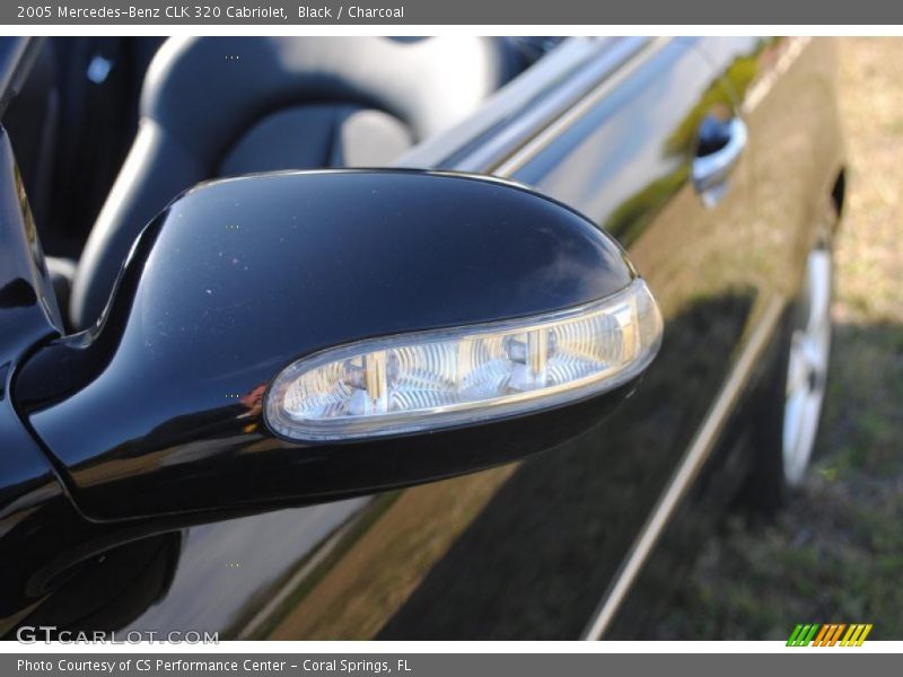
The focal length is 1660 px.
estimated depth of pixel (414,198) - 24.2 inches
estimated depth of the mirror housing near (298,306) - 23.0 inches
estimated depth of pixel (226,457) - 23.0 inches
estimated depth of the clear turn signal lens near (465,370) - 23.7 inches
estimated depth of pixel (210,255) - 23.4 inches
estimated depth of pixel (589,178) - 32.9 inches
